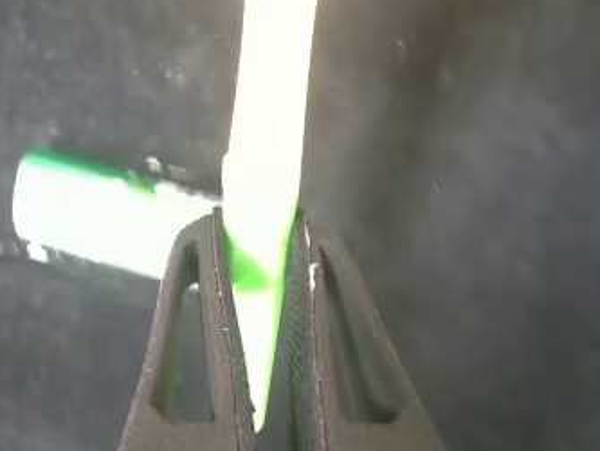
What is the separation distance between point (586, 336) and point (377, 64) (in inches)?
4.49

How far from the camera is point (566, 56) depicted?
0.18 m

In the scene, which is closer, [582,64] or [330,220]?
[582,64]

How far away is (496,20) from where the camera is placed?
176 millimetres

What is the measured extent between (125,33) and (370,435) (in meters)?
0.15

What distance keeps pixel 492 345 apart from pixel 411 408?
13.7 centimetres

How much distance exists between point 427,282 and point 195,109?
9.6cm

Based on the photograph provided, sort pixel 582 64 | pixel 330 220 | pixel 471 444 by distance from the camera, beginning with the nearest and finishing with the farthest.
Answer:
pixel 582 64 < pixel 330 220 < pixel 471 444

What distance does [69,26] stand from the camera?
7.19 inches

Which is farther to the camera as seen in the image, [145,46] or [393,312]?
[393,312]

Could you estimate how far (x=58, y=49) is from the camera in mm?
186

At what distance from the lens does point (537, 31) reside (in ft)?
0.58

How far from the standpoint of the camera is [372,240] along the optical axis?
0.20 m

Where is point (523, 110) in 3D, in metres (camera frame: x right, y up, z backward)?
(0.064, 0.033, -0.184)

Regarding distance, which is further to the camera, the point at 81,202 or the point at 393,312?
the point at 393,312

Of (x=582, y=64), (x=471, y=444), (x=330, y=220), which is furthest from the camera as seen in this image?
(x=471, y=444)

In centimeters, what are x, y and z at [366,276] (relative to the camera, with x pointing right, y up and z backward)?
(2.2, -1.8, -20.6)

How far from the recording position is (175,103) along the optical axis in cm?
18.9

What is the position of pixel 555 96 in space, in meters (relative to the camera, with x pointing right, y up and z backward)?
(0.072, 0.036, -0.182)

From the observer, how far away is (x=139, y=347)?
0.22 m

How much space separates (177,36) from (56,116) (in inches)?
1.99

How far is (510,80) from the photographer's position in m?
0.18

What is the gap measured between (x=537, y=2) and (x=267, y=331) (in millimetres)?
118
